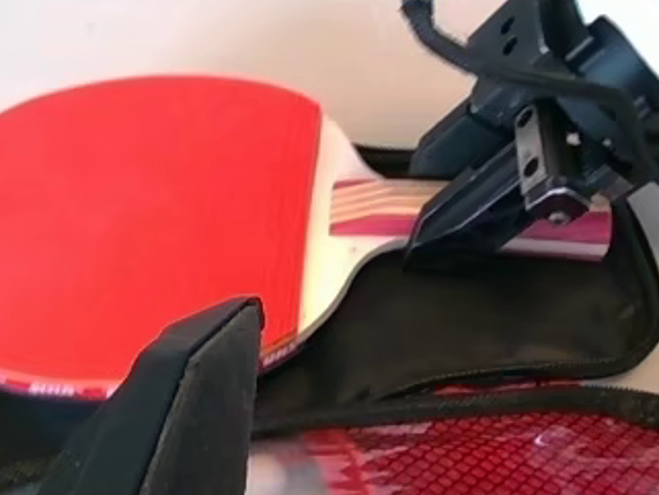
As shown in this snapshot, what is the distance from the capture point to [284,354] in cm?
26.5

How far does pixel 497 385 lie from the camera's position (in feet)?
0.83

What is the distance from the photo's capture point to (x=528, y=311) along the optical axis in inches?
10.81

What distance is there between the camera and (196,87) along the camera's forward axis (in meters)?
0.34

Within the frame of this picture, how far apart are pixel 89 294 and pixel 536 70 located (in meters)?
0.16

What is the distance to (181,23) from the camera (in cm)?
43.0

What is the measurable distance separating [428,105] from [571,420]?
0.580 ft

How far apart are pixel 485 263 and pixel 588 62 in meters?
0.09

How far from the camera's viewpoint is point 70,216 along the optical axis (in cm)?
29.9

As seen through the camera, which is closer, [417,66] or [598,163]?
[598,163]

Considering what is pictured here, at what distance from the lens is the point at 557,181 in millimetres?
231

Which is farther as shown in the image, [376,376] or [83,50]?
[83,50]

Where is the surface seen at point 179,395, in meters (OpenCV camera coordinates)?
(-0.017, 0.017, 0.096)

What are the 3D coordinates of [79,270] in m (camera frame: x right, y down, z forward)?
(-0.082, 0.008, 0.283)

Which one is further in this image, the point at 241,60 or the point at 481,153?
the point at 241,60

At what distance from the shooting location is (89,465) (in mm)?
87

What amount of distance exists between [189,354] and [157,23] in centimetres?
35.9

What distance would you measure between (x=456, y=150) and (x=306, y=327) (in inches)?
3.35

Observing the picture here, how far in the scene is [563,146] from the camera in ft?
0.80

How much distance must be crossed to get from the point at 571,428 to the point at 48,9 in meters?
0.36

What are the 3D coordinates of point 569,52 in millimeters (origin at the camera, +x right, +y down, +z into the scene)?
(71, -58, 237)
